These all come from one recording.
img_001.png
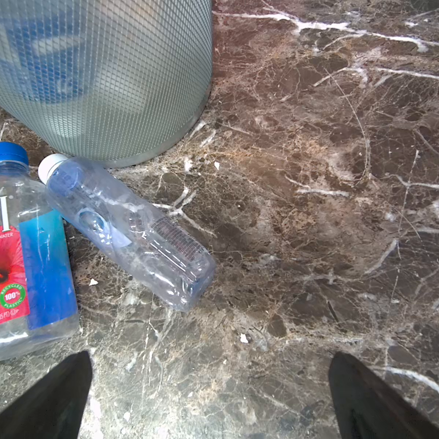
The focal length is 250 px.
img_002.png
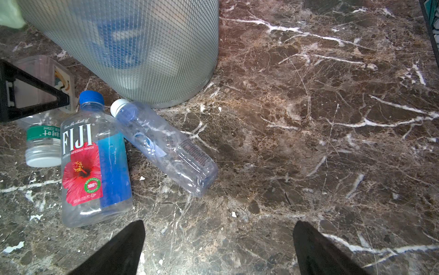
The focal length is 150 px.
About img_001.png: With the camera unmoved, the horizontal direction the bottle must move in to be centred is right.
